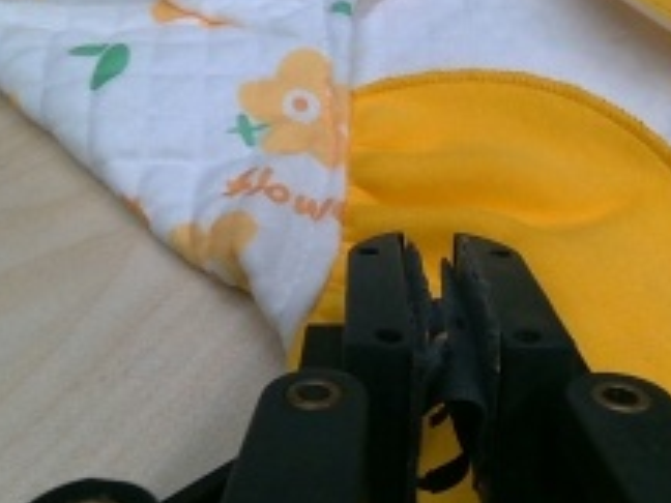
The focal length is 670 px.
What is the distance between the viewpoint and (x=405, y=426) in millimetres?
76

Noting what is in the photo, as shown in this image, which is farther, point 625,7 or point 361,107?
point 625,7

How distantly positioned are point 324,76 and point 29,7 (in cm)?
7.4

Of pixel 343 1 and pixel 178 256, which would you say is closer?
pixel 178 256

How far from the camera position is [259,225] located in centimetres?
13.0

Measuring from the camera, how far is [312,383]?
0.236 feet

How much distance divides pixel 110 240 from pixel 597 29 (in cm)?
13.2

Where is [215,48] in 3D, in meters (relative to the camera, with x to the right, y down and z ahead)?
(-0.028, -0.047, 0.158)

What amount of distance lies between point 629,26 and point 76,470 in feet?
0.545

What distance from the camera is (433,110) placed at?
0.486 ft

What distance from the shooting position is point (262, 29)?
162 mm

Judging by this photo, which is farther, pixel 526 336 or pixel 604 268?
pixel 604 268

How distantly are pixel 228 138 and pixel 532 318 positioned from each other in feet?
0.283

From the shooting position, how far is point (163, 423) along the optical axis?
118mm

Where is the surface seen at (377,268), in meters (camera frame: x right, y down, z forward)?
(0.006, 0.002, 0.092)

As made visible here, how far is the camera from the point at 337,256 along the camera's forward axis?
117mm

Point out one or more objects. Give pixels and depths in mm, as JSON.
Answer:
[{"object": "yellow panel", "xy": [551, 197], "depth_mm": 120}]

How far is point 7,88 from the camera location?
0.154 m
